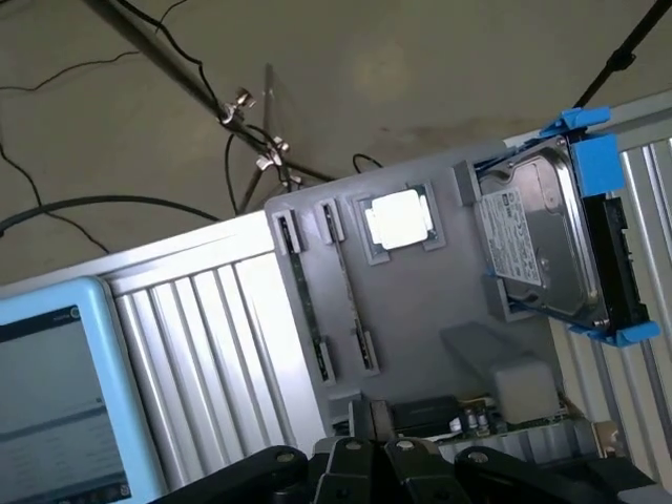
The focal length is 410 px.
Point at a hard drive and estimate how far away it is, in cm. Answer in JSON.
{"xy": [530, 217], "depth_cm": 23.9}
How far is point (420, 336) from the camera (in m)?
0.348
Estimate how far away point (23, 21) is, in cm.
122.3
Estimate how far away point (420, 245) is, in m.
0.344
